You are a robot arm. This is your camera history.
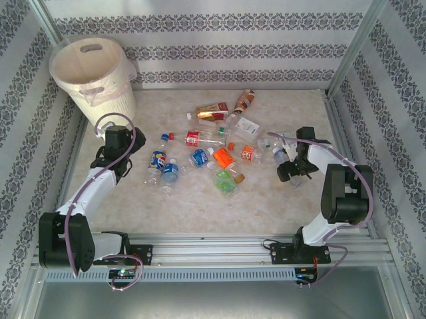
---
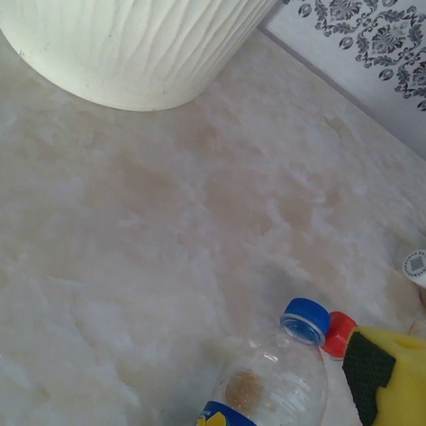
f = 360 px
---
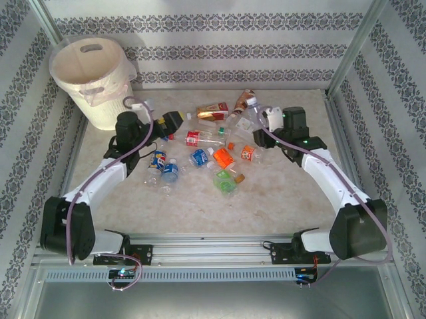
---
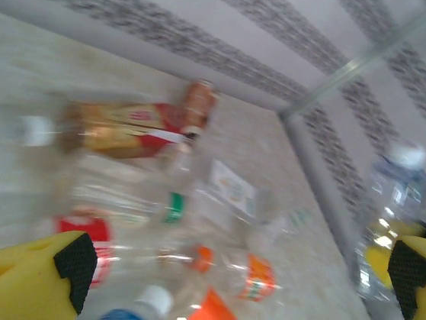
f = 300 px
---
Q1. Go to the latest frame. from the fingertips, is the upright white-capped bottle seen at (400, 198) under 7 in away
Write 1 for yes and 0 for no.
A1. 0

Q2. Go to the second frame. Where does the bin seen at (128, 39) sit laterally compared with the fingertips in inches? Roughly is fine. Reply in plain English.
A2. For the bin seen at (128, 39): 1 in to the left.

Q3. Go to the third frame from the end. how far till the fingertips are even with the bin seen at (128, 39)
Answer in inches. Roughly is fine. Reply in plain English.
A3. About 7 in.

